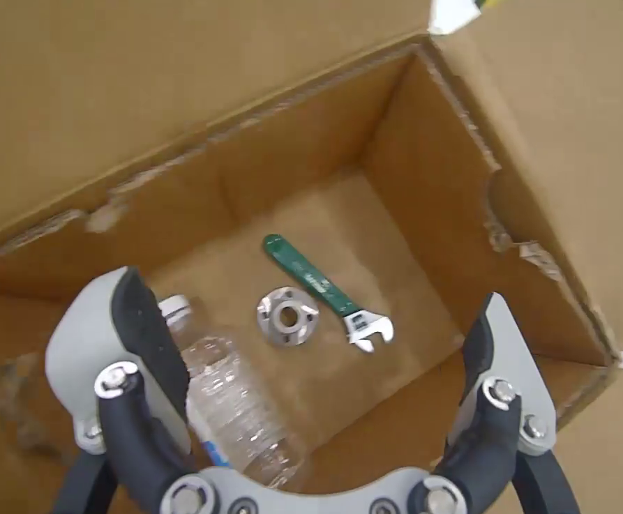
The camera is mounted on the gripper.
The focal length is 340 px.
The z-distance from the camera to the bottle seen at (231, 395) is 30 cm.
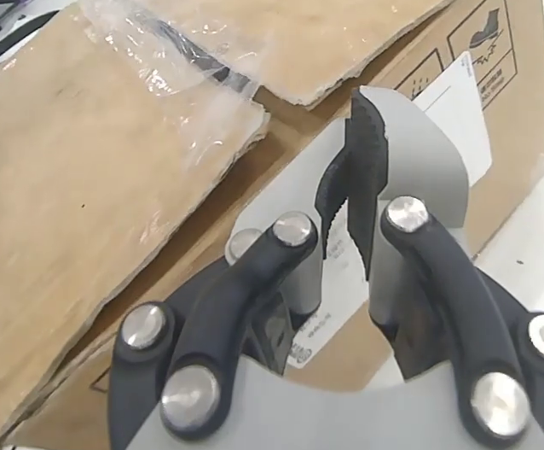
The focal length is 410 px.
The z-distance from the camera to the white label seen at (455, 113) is 15 cm.
